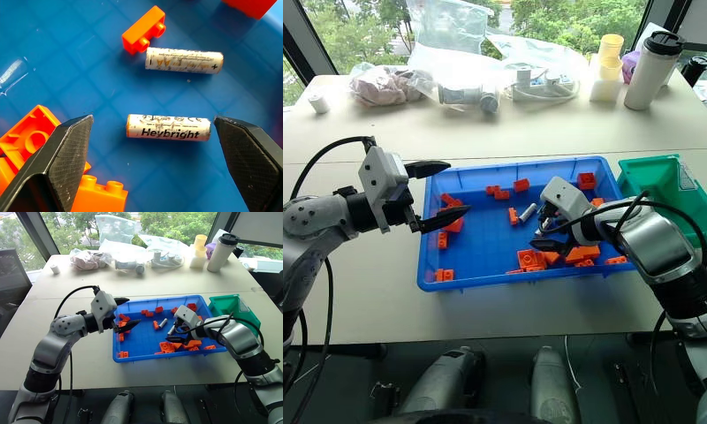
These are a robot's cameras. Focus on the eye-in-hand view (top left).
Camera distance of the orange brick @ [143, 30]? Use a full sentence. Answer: In camera coordinates, the orange brick @ [143, 30] has a depth of 109 mm.
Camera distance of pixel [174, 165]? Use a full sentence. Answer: In camera coordinates, pixel [174, 165] has a depth of 103 mm.
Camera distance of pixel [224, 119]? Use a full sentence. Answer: In camera coordinates, pixel [224, 119] has a depth of 86 mm.
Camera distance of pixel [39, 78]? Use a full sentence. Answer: In camera coordinates, pixel [39, 78] has a depth of 121 mm.
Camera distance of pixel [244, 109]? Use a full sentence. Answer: In camera coordinates, pixel [244, 109] has a depth of 110 mm.
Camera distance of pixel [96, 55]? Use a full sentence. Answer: In camera coordinates, pixel [96, 55] has a depth of 122 mm.
